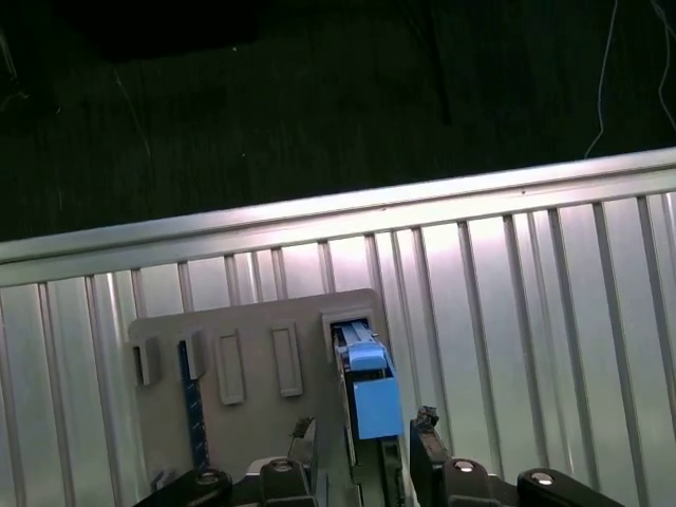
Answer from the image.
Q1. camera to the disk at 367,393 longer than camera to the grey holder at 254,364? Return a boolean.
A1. false

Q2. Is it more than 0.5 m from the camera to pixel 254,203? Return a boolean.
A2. true

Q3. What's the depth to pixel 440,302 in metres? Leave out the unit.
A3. 0.351

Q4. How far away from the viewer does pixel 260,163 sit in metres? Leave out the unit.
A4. 1.166

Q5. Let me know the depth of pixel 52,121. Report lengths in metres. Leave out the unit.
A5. 1.156

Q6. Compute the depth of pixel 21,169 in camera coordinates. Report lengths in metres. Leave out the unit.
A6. 1.153

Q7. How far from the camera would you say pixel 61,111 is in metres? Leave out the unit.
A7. 1.157

